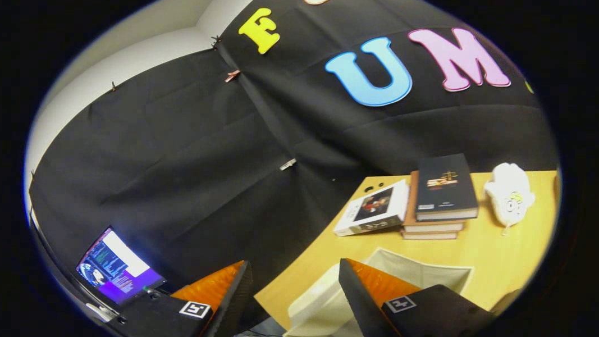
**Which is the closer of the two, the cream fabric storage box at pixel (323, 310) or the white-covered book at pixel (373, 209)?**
The cream fabric storage box

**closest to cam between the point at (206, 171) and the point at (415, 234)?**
The point at (415, 234)

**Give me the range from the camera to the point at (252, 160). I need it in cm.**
97.7 cm

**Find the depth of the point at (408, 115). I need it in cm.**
61.3 cm

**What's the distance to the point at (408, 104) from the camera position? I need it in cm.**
58.6 cm

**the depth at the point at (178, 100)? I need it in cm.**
81.5 cm

